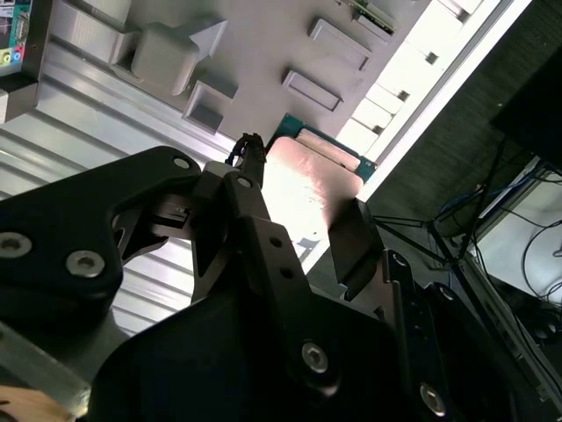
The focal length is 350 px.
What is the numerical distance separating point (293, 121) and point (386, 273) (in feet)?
0.22

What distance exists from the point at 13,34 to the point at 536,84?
133.7 centimetres

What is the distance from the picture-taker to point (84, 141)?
1.187ft

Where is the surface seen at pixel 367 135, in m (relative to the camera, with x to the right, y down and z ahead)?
(0.090, -0.074, 0.356)

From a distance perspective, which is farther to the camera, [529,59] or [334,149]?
[529,59]

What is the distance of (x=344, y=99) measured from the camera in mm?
330

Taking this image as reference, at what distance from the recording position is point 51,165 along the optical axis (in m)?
0.38

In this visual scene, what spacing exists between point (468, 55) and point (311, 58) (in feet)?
0.47

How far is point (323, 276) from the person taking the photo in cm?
159.3

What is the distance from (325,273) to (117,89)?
4.483ft

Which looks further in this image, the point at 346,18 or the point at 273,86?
the point at 273,86

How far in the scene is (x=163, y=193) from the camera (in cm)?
9.8

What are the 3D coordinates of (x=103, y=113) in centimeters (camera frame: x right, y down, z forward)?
(-17.8, -9.5, 34.7)

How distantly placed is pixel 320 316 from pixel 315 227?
0.09m

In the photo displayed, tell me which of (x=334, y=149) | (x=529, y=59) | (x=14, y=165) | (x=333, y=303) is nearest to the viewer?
(x=333, y=303)

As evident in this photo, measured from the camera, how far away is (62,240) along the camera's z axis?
6.6 cm

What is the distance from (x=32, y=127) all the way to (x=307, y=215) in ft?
1.13

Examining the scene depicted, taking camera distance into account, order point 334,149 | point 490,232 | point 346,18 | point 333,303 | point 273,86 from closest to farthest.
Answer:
point 333,303, point 334,149, point 346,18, point 273,86, point 490,232

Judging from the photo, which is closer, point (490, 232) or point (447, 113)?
point (447, 113)

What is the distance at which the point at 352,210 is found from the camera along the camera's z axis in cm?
14.9

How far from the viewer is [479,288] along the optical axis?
3.414ft

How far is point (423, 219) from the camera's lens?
1410 mm

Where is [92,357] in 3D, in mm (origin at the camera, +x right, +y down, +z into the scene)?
(-33, 26, 61)
